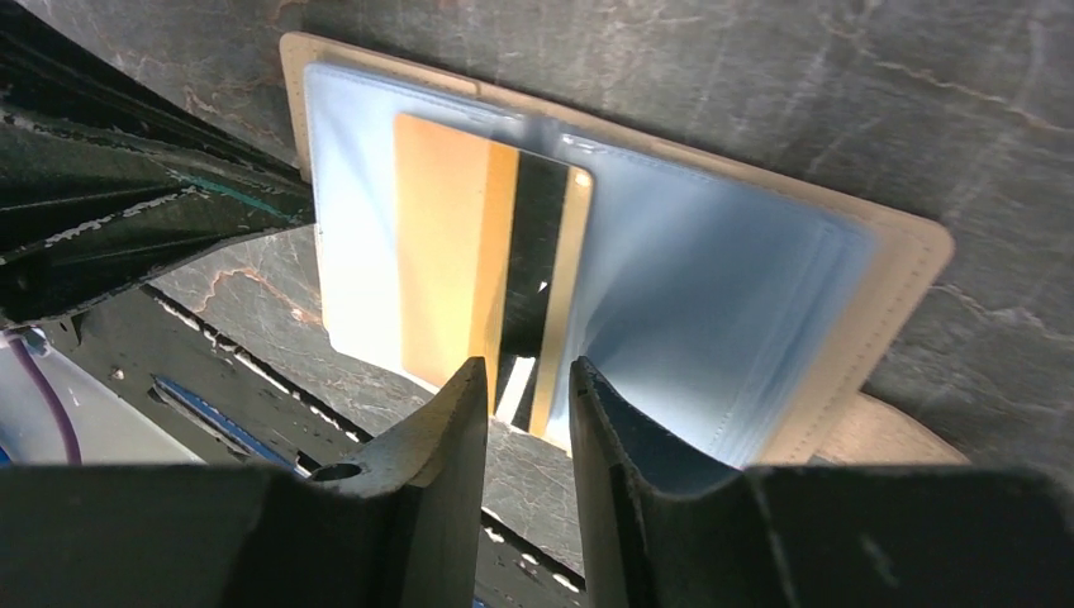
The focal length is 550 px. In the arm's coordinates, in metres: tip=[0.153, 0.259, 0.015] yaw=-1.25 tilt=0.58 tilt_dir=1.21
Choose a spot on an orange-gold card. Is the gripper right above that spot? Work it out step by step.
Orange-gold card: at (450, 241)
Spot straight below the gripper: (535, 358)
Error right in the image ≈ -0.025 m
Error up in the image ≈ 0.032 m
Image right, in the arm's axes = (cos(yaw), sin(yaw)) = (cos(-1.25), sin(-1.25)) = (0.315, -0.949)
Image up, in the arm's axes = (-sin(yaw), cos(yaw)) = (0.949, 0.315)
Move = error right · image right + error up · image up = -0.025 · (0.315, -0.949) + 0.032 · (0.949, 0.315) = (0.022, 0.034) m
Goal = tip + move = (0.153, 0.259) + (0.022, 0.034) = (0.175, 0.293) m
Distance to move = √(0.022² + 0.034²) = 0.040 m
Lined up (within 0.02 m)? 0.040 ≥ 0.02, so no
